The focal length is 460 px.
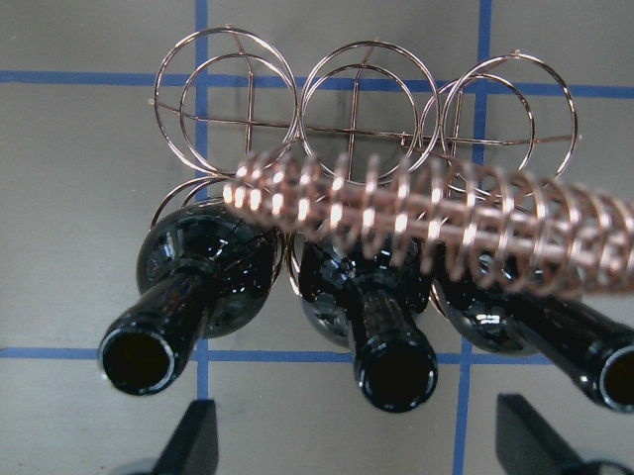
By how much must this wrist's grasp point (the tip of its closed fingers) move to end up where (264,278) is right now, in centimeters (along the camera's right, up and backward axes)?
(-4.1, 3.7, -7.9)

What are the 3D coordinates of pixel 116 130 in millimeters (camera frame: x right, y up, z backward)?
(-174, 88, -384)

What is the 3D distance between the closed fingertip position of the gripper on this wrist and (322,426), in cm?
28.6

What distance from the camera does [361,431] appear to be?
0.42 meters

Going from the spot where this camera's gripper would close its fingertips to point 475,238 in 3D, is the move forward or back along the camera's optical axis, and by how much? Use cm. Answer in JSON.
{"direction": "back", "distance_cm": 2.0}

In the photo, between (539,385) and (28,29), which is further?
(539,385)

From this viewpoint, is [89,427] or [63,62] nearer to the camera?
[63,62]

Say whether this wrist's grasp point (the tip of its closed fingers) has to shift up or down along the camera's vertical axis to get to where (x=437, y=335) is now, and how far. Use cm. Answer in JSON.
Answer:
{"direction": "down", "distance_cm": 3.2}

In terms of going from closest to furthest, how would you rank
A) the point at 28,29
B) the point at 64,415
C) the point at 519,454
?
1. the point at 519,454
2. the point at 28,29
3. the point at 64,415

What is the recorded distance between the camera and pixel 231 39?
378mm

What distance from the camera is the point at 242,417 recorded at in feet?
1.37

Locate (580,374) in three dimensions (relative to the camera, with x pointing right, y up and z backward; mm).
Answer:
(91, -50, -162)

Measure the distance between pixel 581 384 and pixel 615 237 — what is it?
0.06m

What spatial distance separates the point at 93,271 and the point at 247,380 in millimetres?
166

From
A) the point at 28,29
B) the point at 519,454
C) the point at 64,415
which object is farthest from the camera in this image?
the point at 64,415

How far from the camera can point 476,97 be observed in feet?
1.28

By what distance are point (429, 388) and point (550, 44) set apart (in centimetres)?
35.1

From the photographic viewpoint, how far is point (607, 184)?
39.9cm

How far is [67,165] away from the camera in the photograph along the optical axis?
38.7 centimetres

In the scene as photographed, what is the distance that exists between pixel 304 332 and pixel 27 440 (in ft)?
0.90

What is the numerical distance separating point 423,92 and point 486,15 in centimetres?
8.1

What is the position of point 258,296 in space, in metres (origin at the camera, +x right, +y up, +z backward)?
(-0.034, -0.032, -0.236)

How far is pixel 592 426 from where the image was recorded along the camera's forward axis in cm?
42.7

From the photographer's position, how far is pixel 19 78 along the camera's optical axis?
14.84 inches

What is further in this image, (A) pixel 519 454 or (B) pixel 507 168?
(B) pixel 507 168

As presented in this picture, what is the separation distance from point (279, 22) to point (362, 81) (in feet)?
0.27

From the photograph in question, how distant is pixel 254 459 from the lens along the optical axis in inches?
16.66
